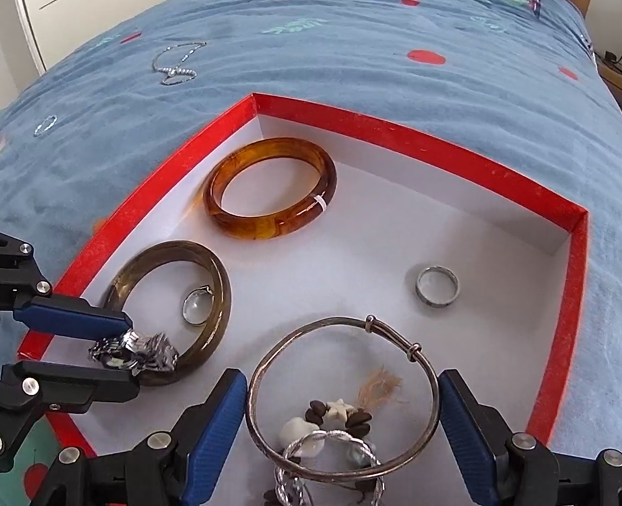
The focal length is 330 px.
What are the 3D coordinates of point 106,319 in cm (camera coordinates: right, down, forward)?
(-9.1, 2.6, 12.6)

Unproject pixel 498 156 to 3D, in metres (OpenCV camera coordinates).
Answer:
(0.125, -0.069, 0.196)

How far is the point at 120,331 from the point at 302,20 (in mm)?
483

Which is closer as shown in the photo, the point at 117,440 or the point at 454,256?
the point at 117,440

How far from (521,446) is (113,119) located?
0.370 meters

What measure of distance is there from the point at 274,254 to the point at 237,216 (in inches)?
1.14

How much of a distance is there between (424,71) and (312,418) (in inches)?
12.50

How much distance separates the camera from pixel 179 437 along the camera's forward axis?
7.2 cm

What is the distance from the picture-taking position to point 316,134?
0.615 feet

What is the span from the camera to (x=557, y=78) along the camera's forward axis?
0.338 metres

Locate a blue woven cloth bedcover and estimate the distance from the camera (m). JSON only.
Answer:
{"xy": [388, 97], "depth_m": 0.247}

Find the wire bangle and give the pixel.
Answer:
(342, 397)

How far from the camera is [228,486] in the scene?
10.2 cm

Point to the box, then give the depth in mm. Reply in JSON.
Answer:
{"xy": [575, 297], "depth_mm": 96}

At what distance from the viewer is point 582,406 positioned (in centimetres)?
9.9

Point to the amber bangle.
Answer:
[270,187]

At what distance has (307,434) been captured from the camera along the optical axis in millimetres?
103

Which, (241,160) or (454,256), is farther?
(241,160)

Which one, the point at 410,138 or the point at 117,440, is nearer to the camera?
the point at 117,440

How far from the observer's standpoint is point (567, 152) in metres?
0.203

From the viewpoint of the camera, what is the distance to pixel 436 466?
9.7 centimetres
